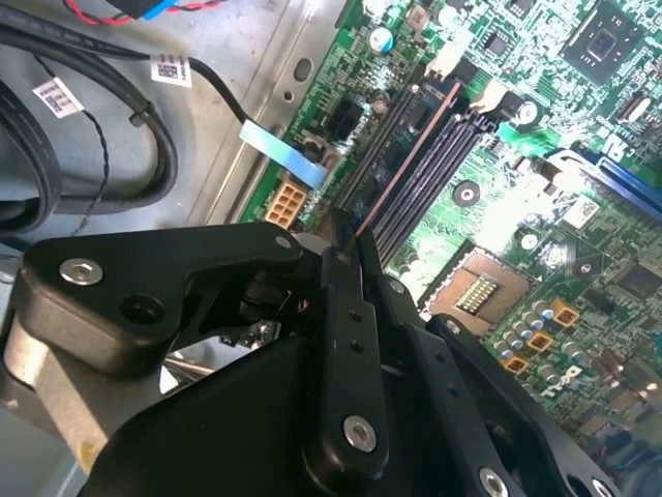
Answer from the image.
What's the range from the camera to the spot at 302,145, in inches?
6.3 in.

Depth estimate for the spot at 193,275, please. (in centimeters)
8.4 cm.

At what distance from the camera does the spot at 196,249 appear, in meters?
0.090 m.

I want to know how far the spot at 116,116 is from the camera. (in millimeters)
169 mm.

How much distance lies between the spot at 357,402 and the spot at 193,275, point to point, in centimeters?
4.2 cm.

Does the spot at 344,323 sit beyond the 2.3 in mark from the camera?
Yes.

